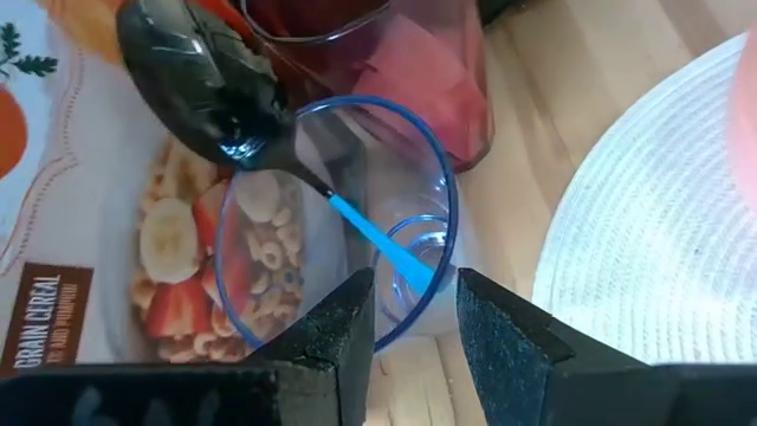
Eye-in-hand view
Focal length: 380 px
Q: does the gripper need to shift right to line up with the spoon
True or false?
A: false
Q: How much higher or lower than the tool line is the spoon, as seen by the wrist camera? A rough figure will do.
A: up by 52 mm
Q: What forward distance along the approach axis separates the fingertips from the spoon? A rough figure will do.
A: roughly 35 mm
